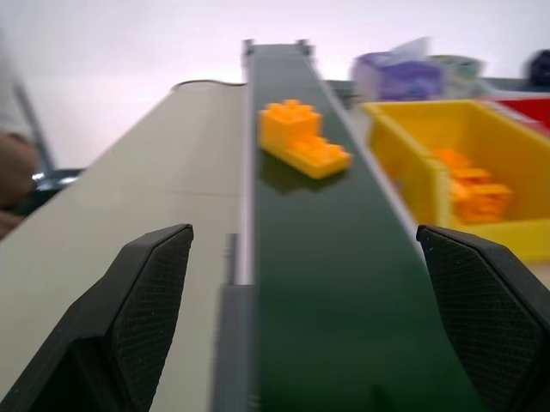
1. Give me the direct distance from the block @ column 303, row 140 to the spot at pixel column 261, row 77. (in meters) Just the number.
0.228
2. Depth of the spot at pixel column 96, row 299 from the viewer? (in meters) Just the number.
0.062
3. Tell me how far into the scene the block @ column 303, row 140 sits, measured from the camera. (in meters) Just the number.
0.235
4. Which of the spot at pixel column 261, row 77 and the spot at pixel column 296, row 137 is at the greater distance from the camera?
spot at pixel column 261, row 77
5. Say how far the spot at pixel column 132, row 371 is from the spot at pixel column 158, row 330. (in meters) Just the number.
0.012
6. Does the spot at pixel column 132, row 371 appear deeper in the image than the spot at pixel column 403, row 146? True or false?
false
